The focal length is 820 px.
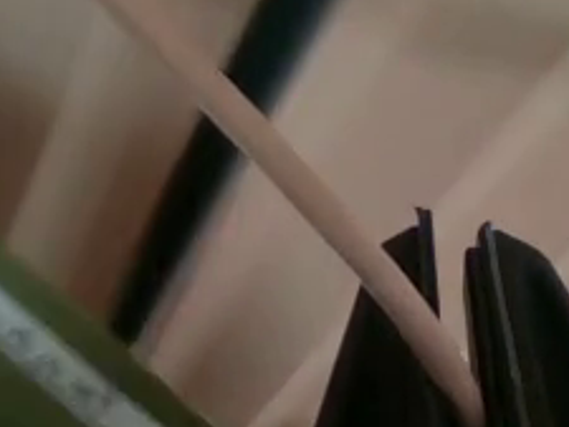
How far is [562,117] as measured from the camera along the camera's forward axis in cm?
69.8

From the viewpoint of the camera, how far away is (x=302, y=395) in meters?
1.052

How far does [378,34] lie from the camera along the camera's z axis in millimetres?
582

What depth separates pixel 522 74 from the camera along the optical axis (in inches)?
25.46

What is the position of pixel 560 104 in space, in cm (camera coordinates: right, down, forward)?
(23.5, -9.3, 68.6)

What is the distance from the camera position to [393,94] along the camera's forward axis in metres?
0.632

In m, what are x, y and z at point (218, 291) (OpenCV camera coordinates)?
(-0.063, 0.080, 0.832)

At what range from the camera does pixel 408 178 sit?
28.36 inches

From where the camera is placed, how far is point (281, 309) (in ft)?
2.861

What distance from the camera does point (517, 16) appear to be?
58.8cm

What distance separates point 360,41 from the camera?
1.931 feet
